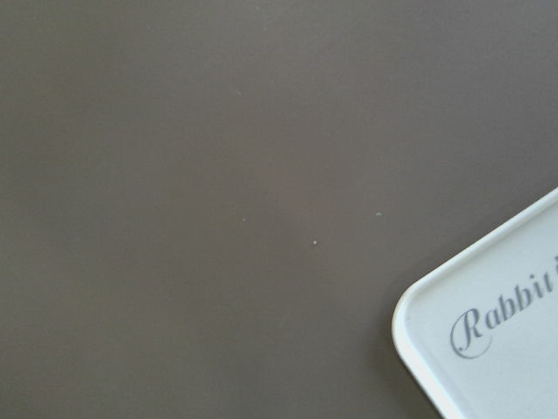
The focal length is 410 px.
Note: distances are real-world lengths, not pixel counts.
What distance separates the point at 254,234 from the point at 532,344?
0.191 meters

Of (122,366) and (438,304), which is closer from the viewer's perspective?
(438,304)

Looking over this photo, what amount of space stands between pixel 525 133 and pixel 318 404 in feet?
0.734

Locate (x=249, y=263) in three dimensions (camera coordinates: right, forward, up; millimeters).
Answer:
(-21, 285, -38)

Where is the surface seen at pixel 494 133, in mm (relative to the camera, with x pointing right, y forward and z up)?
(137, 258, 49)

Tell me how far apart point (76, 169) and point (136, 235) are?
6.9cm

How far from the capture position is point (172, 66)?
293 mm

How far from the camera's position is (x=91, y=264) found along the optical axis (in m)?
0.305

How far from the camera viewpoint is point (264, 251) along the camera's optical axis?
0.929 feet

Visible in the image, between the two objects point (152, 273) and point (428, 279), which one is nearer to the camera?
point (428, 279)

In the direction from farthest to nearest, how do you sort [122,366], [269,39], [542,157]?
[122,366] > [269,39] > [542,157]

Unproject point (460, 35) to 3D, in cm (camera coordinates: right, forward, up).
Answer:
(11.7, 26.1, 11.2)

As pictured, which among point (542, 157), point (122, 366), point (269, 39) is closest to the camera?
point (542, 157)

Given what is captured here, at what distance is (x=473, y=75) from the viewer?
26.0 centimetres

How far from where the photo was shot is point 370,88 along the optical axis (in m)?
0.270

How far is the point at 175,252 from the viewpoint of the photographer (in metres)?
0.294

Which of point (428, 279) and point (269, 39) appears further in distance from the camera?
point (269, 39)

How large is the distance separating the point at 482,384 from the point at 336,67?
227 millimetres

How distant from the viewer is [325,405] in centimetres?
27.7

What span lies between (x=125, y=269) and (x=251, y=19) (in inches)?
7.90

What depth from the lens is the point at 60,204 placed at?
30.8 centimetres

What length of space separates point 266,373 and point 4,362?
209mm

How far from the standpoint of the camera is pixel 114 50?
0.983 feet
